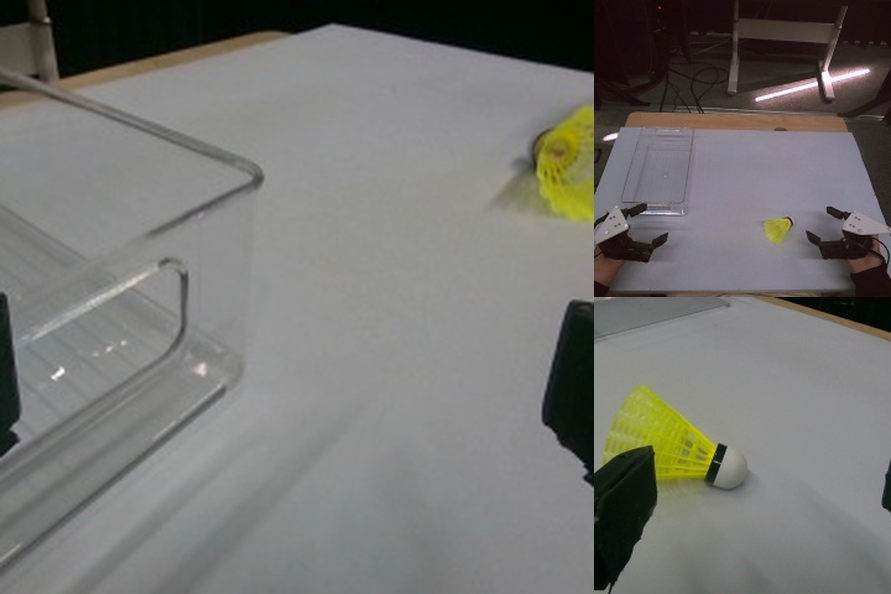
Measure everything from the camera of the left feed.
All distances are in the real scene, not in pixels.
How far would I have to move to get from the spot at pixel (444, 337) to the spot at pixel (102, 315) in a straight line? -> 14.0cm
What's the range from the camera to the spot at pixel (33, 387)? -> 18.0cm
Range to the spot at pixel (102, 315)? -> 21.4cm
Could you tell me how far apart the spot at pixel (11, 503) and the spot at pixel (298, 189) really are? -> 23.6cm
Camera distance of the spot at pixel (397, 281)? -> 25.7cm
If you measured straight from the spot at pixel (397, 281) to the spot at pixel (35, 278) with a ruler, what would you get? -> 16.5cm
